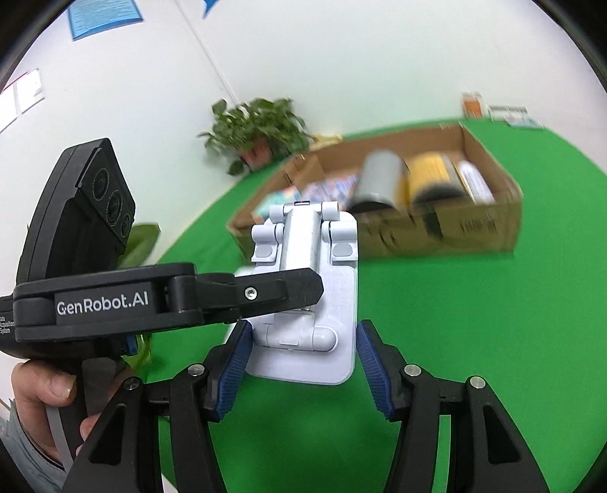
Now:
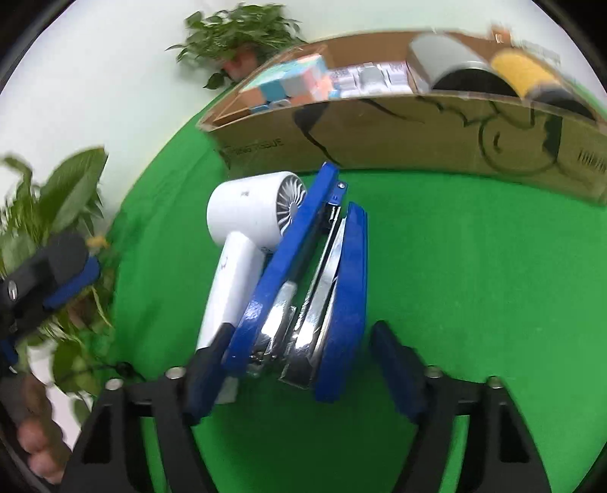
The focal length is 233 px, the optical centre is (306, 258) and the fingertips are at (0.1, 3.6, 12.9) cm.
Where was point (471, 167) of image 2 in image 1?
[383, 253]
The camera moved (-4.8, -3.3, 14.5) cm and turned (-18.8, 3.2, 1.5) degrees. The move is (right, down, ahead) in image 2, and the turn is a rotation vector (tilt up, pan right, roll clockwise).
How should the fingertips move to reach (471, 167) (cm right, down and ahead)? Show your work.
In image 1: (383, 253)
Lens distortion: too large to triangulate
Estimated depth ≈ 14.1 cm
Right of the camera ≈ 13.1 cm
Down from the camera ≈ -7.2 cm
Offset = (right, down, depth) - fingertips = (13.1, -7.2, 14.1) - (0.1, 3.6, 12.9) = (13.0, -10.8, 1.2) cm
Between the fingers? no
